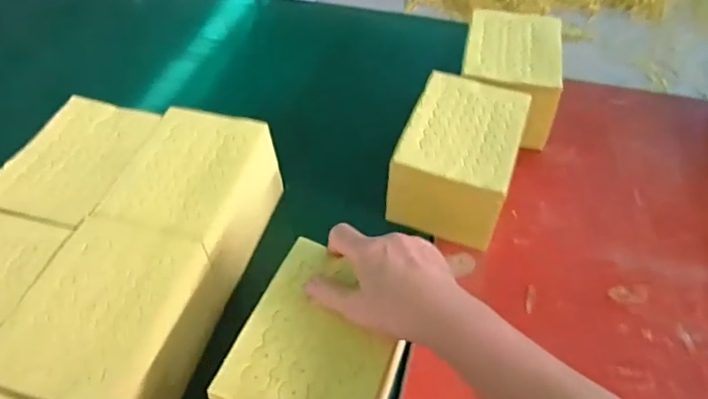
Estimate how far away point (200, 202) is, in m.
0.523
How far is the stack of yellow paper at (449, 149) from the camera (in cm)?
62.3
